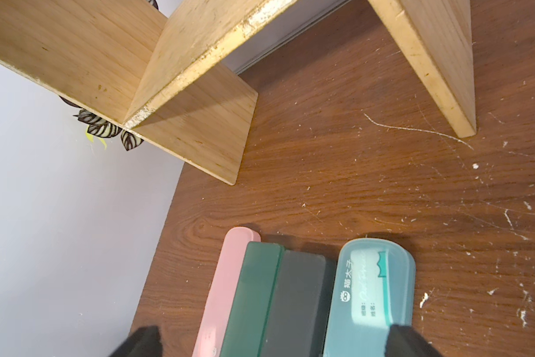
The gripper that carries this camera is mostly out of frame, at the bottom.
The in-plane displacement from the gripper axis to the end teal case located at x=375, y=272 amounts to 10.3 centimetres right and 11.6 centimetres down.
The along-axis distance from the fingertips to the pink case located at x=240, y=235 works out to 31.8 centimetres.
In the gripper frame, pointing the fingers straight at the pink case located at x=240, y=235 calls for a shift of 4.1 centimetres left and 19.9 centimetres down.
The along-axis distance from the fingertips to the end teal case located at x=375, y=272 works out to 15.6 centimetres.
